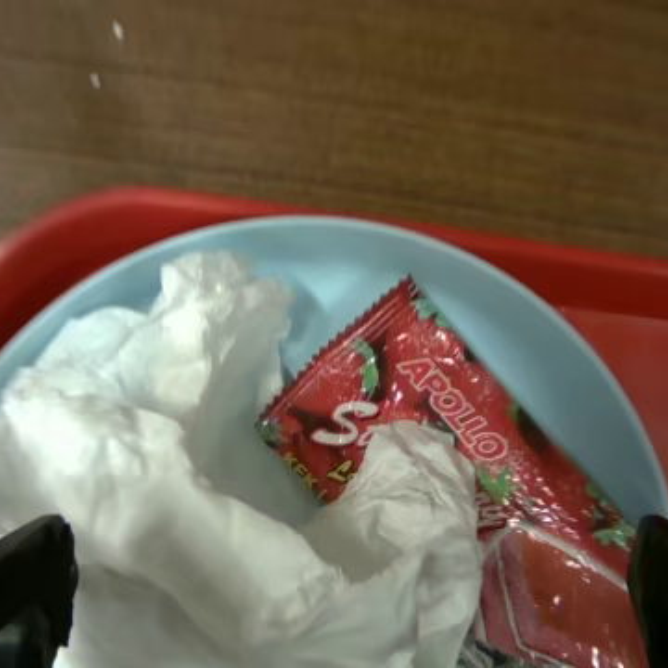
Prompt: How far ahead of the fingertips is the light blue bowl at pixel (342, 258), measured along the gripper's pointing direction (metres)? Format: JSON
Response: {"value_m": 0.078}

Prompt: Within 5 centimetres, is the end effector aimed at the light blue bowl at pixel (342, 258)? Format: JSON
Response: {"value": true}

